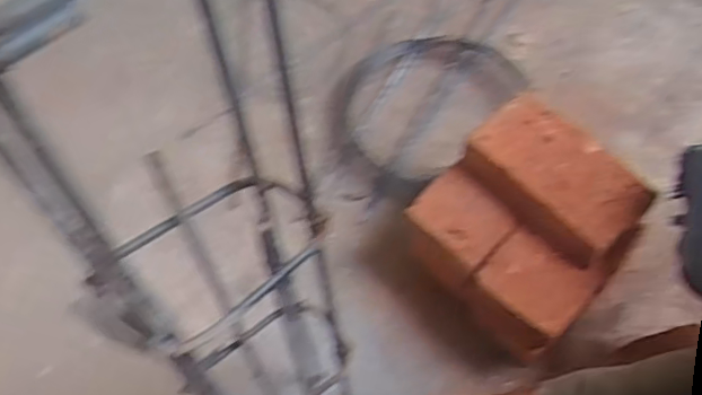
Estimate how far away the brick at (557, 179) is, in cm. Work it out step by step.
Edges: (486, 120), (622, 233)
True span ≈ 20.2 cm
Span in the image = √((622 - 486)² + (233 - 120)²) = 177 px
Focal length ≈ 660 px
Depth = focal length × true span / span in the image = 660 × 20.2 / 177 = 75.3 cm
